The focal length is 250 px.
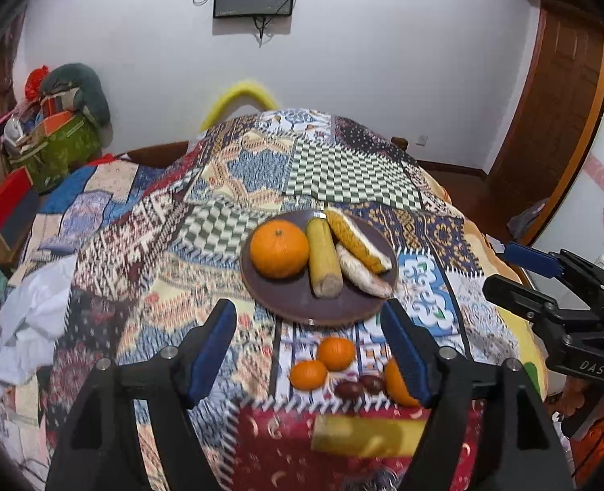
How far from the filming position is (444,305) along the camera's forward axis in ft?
0.863

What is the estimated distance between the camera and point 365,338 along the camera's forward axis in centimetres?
24.1

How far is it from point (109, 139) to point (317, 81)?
1358mm

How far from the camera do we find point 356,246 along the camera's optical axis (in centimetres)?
28.0

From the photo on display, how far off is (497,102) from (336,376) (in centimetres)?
225.0

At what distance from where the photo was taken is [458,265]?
334mm

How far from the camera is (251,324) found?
238 millimetres

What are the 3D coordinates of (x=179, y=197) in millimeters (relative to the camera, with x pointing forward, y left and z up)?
(369, 203, 78)

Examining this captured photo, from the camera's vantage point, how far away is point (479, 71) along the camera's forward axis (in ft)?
3.565

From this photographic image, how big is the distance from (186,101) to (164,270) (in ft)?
4.288

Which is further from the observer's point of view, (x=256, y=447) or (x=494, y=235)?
(x=494, y=235)

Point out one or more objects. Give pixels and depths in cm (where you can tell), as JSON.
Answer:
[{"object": "brown plate", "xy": [293, 301], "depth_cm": 26.0}, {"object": "quilt", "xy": [341, 176], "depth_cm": 47.3}, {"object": "wooden door", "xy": [551, 112]}]

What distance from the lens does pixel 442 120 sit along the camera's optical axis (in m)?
1.418

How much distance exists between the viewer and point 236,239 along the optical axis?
32.2cm

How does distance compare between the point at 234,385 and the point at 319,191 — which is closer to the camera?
the point at 234,385

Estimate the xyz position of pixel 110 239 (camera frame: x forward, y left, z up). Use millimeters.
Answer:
(285, 282, 7)

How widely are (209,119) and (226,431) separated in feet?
4.786

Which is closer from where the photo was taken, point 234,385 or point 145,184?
point 234,385
